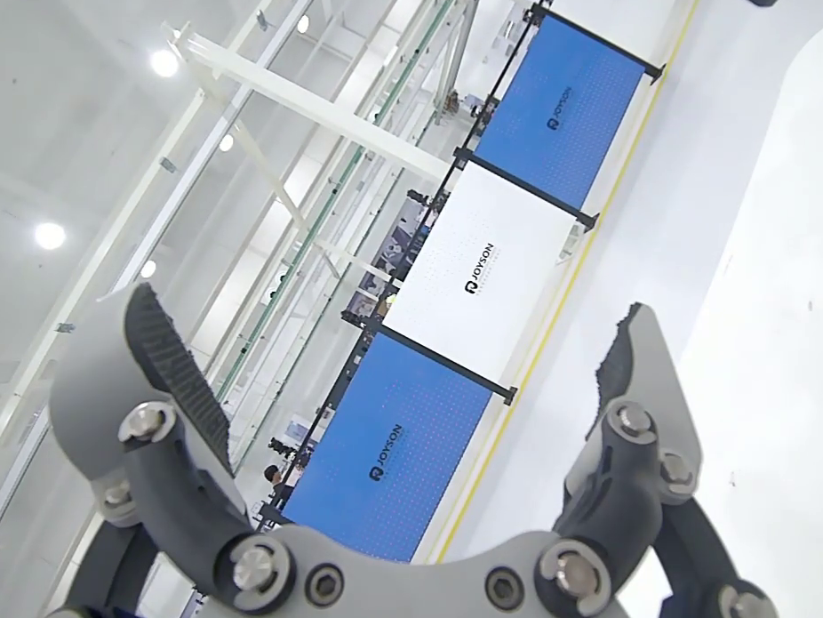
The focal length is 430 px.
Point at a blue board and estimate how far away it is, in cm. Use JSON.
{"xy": [371, 486], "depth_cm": 274.3}
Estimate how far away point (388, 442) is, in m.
2.786
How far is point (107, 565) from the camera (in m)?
0.074
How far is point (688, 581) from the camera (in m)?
0.072
